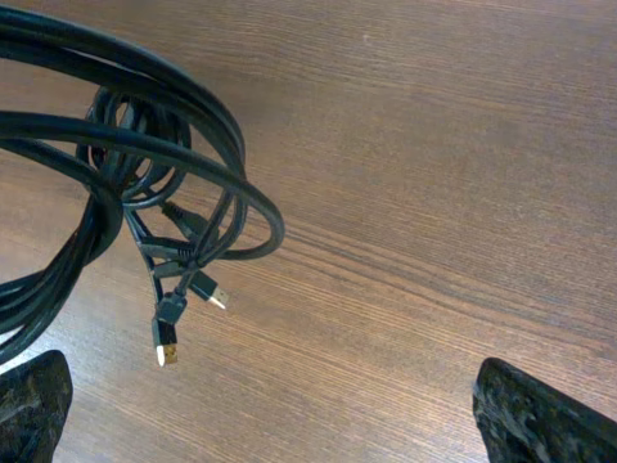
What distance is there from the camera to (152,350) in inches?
14.38

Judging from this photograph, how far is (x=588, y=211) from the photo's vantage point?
1.127ft

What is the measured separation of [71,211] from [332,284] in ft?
0.897

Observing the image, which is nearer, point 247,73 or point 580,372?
point 580,372

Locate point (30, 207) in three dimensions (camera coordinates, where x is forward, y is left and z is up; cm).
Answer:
(41.4, 29.2, 2.5)

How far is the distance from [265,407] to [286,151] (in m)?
0.225

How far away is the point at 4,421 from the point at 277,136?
34.8 cm

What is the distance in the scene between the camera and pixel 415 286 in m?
0.348

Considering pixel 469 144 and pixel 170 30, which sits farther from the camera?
pixel 170 30

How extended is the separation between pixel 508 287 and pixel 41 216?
0.441 m

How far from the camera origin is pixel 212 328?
36.2 cm

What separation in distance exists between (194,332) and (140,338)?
5.2cm

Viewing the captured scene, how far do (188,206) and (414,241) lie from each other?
0.682 feet

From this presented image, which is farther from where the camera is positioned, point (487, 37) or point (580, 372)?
point (487, 37)

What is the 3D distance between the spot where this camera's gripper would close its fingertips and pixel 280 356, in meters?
0.265

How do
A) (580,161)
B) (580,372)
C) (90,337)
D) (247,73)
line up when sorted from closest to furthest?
(580,372)
(580,161)
(90,337)
(247,73)

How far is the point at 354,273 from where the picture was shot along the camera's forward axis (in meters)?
0.357

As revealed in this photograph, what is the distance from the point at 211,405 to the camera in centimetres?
34.9

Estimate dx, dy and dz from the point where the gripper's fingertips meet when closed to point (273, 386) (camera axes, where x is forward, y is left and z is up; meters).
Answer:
(0.251, 0.022, -0.094)

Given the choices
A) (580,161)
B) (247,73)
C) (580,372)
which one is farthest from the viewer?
(247,73)

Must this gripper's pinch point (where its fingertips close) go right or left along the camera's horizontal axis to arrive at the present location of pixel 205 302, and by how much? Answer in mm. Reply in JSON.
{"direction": "left", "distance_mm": 86}

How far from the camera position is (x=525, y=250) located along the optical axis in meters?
0.343

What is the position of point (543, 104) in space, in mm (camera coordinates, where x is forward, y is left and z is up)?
(366, -198, 107)

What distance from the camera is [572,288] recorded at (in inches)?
13.11

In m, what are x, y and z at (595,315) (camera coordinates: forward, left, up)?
(0.327, -0.214, -0.063)

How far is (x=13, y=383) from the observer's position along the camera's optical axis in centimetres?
7.2

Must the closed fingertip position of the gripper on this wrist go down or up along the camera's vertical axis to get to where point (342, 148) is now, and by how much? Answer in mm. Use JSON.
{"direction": "up", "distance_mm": 110}
